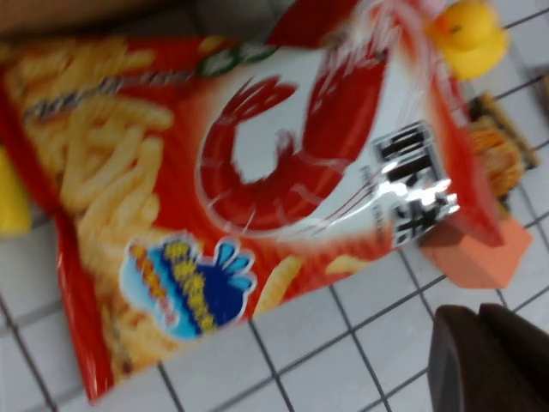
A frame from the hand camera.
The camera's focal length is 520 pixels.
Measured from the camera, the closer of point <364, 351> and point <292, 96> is point <292, 96>.
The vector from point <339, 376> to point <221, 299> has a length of 10.0 cm.
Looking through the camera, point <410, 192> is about 22.8 cm away.
